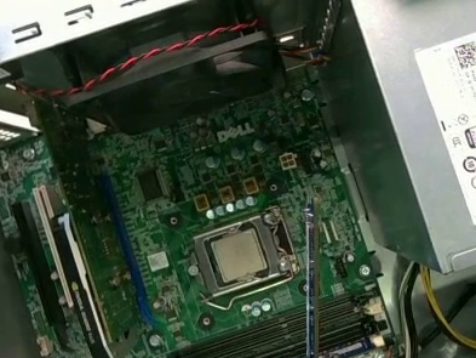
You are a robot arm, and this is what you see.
Edge to edge, how wide is the processor socket near (x=245, y=256), in cm? Just the number.
6.5
how far away is the motherboard near (x=156, y=244) from the camera in this shot
(in cm) Just the number.
34.2
The motherboard near (x=156, y=244) and the processor socket near (x=245, y=256): distance, in cm? Just the number.
6.4
